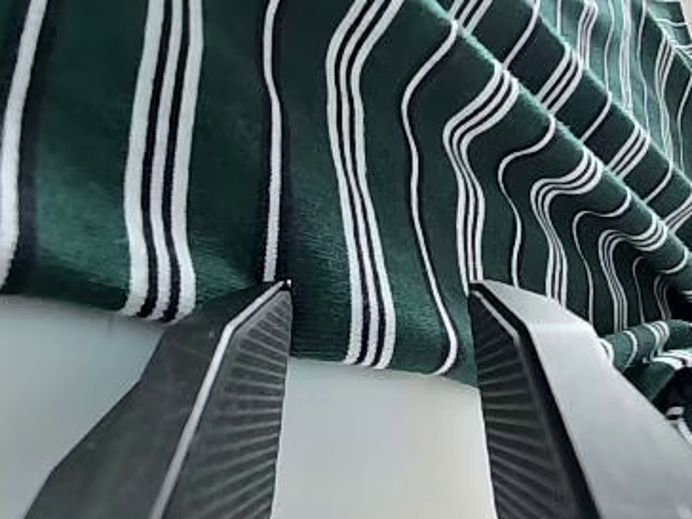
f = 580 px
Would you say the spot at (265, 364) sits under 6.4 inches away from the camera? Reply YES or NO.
YES

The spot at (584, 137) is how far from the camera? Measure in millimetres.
202 millimetres

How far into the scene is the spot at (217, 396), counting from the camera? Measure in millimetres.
67 millimetres

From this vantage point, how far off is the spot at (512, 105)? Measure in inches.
6 inches

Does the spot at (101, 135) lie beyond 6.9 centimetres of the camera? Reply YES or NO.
YES

